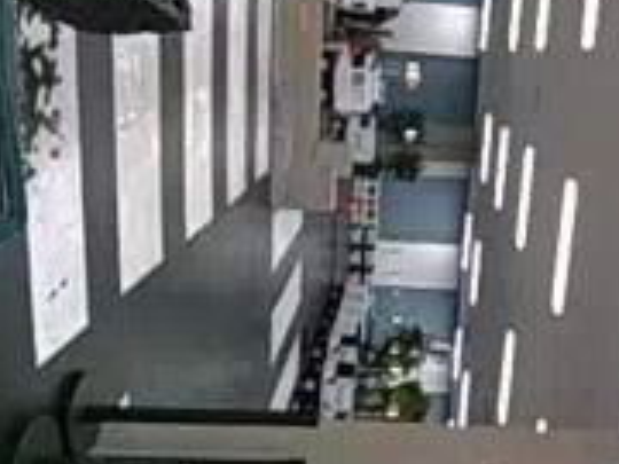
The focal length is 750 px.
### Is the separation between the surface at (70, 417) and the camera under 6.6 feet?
no

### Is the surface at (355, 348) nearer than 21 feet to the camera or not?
no

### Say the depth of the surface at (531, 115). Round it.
It's about 28 feet away.

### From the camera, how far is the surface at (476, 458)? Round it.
It's about 10 feet away.

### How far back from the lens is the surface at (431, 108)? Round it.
42 feet from the camera.

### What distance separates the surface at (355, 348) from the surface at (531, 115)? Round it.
It's about 14 feet.

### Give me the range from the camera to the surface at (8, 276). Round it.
8 feet, roughly.

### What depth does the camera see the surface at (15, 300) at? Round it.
About 8 feet.

